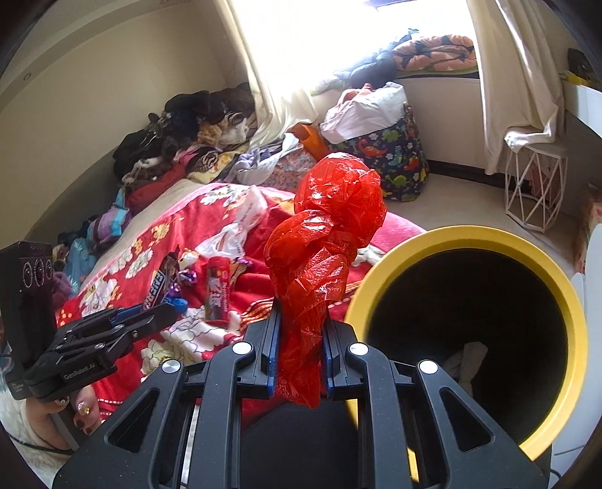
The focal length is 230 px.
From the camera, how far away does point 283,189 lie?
1450mm

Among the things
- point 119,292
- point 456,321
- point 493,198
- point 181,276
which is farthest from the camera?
point 493,198

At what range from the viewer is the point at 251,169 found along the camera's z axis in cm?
136.2

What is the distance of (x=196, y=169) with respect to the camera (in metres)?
1.575

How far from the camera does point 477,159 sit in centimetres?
96.9

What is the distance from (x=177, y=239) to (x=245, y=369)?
540 mm

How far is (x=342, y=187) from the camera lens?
0.393 ft

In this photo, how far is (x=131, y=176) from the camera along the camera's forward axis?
1.340 m

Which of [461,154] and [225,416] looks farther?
[461,154]

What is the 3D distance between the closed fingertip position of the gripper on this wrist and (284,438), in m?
0.138

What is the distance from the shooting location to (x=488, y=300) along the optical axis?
0.227 meters

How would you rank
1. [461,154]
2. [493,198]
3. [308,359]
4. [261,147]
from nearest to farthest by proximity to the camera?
[308,359] → [493,198] → [461,154] → [261,147]

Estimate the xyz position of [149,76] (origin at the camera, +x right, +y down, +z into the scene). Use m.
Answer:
(-1.617, -1.844, 1.572)

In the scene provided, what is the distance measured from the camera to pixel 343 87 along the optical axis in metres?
1.313

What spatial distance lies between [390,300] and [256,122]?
1851 millimetres

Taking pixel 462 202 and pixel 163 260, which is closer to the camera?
pixel 163 260

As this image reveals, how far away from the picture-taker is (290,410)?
0.186 meters

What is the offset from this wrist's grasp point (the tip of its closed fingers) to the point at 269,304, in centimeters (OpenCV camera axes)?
(-3.8, 3.4, 14.8)

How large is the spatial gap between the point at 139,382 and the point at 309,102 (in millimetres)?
1807

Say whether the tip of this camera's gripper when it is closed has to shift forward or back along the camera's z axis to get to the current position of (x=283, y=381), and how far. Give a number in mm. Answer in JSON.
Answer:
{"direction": "back", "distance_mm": 38}

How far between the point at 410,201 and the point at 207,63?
8.667ft

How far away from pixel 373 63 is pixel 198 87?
6.454 ft

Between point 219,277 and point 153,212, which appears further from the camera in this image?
point 153,212

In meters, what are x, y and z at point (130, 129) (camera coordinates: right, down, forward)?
(-1.740, -1.208, 1.667)

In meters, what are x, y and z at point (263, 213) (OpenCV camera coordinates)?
(-0.067, -0.063, 0.426)

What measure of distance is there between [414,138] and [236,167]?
110.5 centimetres

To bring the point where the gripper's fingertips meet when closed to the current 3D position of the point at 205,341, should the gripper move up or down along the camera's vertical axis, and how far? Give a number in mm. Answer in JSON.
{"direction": "down", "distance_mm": 76}
